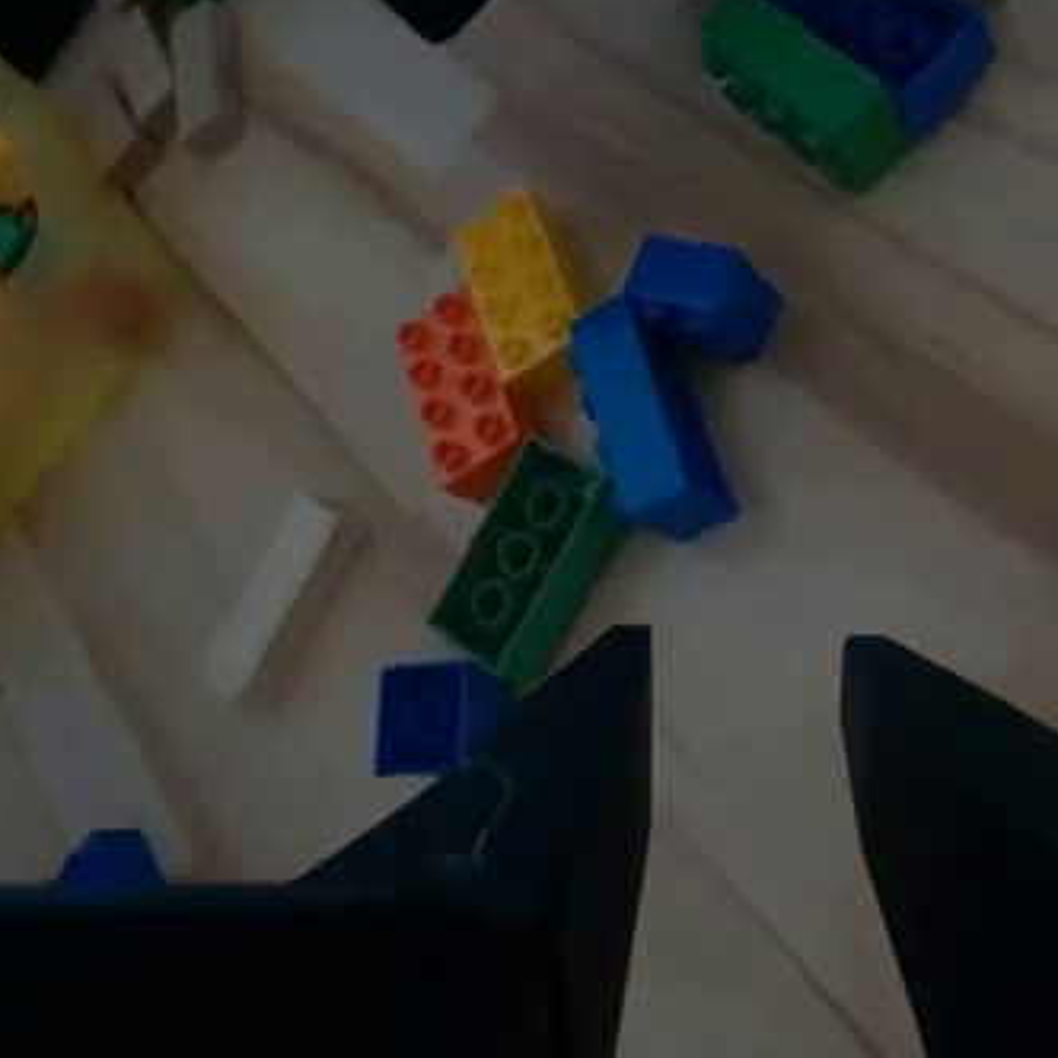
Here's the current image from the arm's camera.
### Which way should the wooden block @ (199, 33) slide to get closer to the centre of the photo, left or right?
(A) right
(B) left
(A) right

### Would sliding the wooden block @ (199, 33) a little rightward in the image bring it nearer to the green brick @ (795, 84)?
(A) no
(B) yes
(B) yes

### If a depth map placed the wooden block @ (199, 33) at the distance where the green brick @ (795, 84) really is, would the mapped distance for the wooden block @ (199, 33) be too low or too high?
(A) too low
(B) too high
(A) too low

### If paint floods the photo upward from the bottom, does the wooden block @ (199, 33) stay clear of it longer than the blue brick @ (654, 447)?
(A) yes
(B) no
(A) yes

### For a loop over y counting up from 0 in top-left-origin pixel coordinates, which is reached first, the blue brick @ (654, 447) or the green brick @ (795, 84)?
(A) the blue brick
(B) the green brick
(B) the green brick

